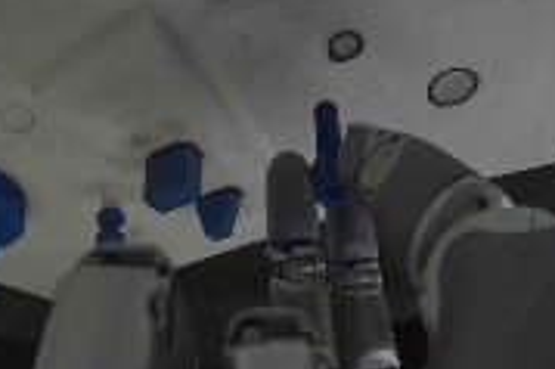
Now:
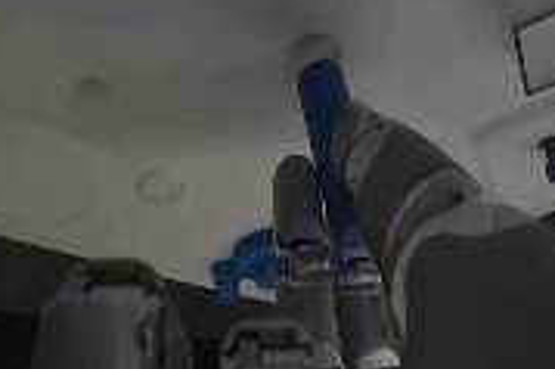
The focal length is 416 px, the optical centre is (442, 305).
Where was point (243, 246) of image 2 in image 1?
out of view
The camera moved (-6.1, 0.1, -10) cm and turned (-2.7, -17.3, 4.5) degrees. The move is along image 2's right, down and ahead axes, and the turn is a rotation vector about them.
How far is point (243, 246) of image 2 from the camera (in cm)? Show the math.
Same point in image 1: out of view, so can't triangulate
Depth by eye ~ 24.7 cm
